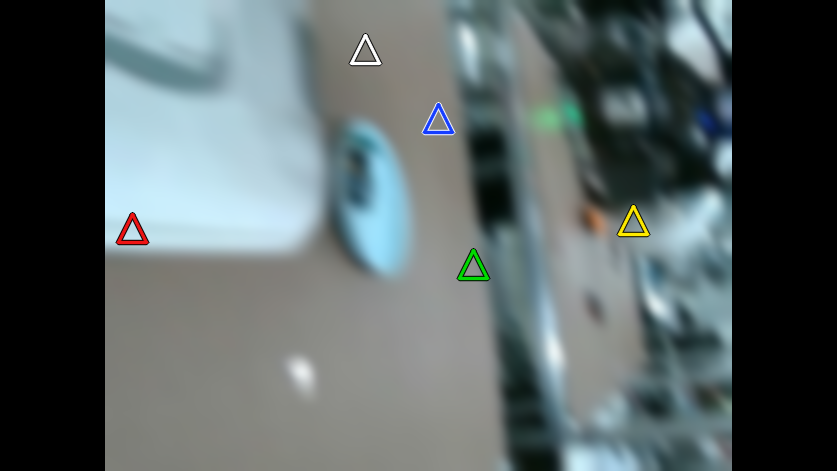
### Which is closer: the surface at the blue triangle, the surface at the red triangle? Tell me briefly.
Closer: the surface at the red triangle

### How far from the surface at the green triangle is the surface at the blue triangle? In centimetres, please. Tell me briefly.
26.2 centimetres

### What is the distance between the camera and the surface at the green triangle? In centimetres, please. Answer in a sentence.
The camera is 138.0 centimetres from the surface at the green triangle.

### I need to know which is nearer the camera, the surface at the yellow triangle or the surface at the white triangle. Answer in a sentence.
The surface at the yellow triangle is closest.

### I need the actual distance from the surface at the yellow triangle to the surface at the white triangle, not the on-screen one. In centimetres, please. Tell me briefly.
Straight line: 56.1 centimetres.

